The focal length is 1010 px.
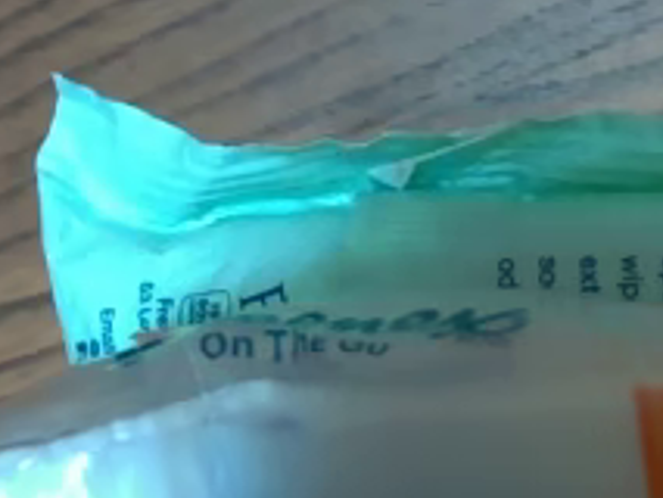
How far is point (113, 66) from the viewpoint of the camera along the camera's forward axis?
0.198 m

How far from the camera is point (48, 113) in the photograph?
0.201 meters

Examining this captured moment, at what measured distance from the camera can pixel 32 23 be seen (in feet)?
0.660

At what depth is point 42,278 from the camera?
202 mm

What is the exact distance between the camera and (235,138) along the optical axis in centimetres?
19.3

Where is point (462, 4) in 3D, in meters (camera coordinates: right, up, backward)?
(0.024, 0.043, -0.183)

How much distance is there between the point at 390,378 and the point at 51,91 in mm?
156

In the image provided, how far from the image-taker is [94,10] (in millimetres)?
198

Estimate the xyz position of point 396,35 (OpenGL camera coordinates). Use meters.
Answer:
(0.012, 0.038, -0.186)

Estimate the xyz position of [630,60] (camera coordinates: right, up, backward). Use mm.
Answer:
(53, 33, -176)

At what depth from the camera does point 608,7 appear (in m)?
0.177

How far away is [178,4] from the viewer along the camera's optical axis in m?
0.195

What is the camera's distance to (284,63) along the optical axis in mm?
191

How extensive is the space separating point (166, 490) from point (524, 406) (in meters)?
0.021
